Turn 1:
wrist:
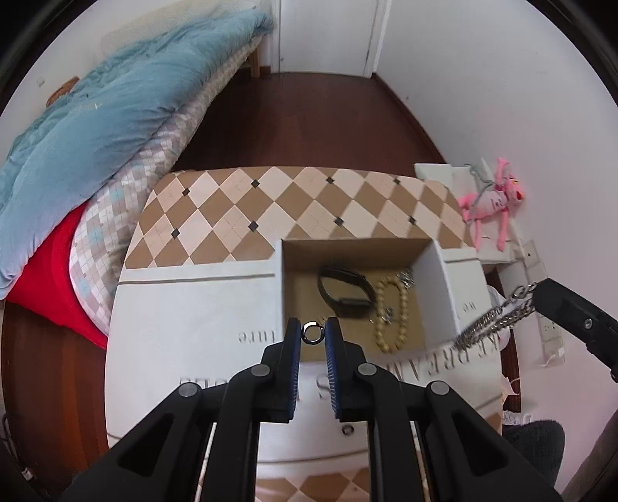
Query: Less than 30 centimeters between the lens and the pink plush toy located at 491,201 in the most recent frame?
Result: No
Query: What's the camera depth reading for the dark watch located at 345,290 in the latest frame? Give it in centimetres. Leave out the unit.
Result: 28.7
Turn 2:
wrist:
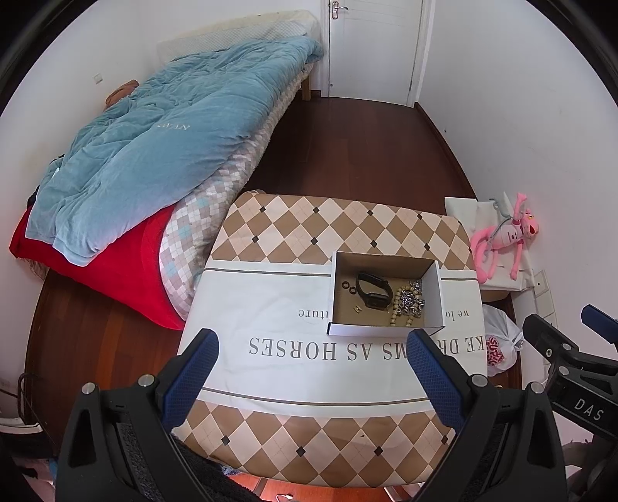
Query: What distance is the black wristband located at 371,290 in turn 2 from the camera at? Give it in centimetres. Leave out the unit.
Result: 41.6
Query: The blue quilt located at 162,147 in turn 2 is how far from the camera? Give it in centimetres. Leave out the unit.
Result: 42.0
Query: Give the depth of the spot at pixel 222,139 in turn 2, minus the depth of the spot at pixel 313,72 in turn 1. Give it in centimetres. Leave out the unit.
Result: -116.6
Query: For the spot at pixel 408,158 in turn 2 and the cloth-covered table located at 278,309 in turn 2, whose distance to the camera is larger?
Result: spot at pixel 408,158 in turn 2
